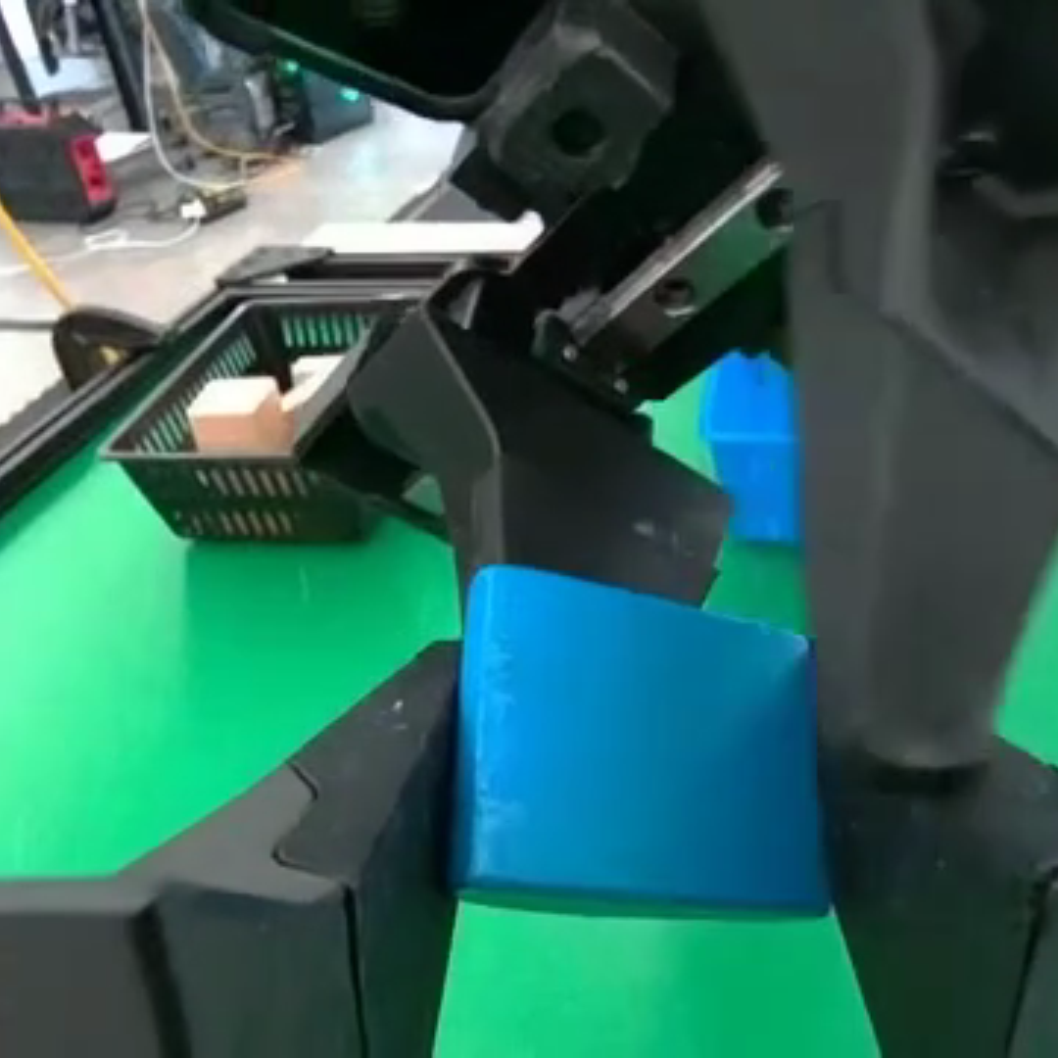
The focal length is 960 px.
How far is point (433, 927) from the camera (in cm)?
8.4
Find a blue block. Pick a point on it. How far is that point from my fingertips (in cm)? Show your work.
Where the fingertips would meet: pixel (631, 704), depth ≈ 11.0 cm
Blue block: pixel (636, 700), depth ≈ 9.6 cm
Ahead = object depth - fingertip depth = 9.6 - 11.0 = -1.4 cm
Right of the fingertips ≈ -0.1 cm
Down from the fingertips ≈ -0.3 cm
Straight-line distance = √(ahead² + right² + down²) = √((-1.4)² + (-0.1)² + (-0.3)²) = 1.4 cm
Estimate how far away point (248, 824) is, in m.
0.066
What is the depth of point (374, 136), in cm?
439.6
